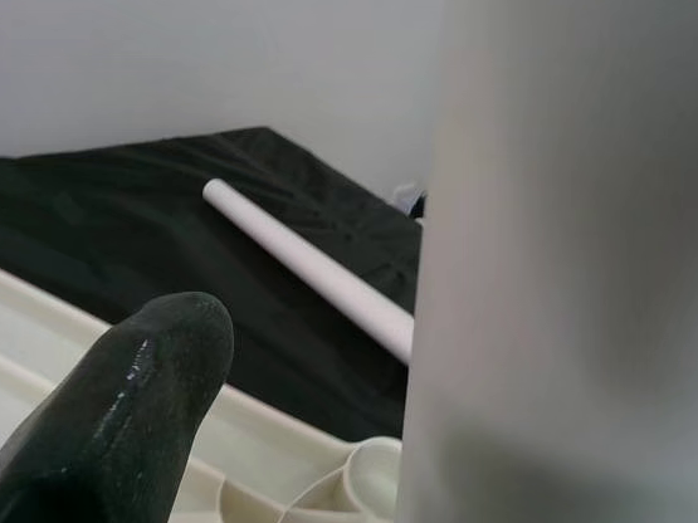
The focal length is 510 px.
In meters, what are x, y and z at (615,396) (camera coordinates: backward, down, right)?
(-0.055, 0.015, 0.029)

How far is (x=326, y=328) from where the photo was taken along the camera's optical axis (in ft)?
1.389

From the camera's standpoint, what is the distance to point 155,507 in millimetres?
64

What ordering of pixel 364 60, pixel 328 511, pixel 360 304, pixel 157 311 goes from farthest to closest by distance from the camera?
pixel 364 60 > pixel 360 304 > pixel 328 511 > pixel 157 311

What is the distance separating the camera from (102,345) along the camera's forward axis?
7.4 cm

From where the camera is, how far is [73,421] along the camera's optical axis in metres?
0.060

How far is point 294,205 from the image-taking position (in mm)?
593

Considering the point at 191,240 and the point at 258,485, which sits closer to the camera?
the point at 258,485

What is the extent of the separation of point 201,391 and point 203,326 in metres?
0.011

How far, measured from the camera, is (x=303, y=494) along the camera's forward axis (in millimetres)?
268

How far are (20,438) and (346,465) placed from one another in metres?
0.247

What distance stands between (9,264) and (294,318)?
0.753 ft

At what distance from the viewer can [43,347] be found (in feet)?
1.048

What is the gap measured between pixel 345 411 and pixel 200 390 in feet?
0.943

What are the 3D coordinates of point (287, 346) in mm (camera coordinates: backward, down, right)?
(-397, 66, -48)

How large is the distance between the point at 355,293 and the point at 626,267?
0.382 meters

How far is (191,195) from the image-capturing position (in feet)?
1.813

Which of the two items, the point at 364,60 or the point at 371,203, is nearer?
the point at 371,203

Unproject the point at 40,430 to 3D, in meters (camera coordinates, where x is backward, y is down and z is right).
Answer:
(-0.059, 0.020, -0.036)

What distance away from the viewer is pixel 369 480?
283 mm

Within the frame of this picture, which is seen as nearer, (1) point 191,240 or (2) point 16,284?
(2) point 16,284

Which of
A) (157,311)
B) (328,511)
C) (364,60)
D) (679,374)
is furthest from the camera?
(364,60)

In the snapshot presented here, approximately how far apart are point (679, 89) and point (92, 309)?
1.295 ft
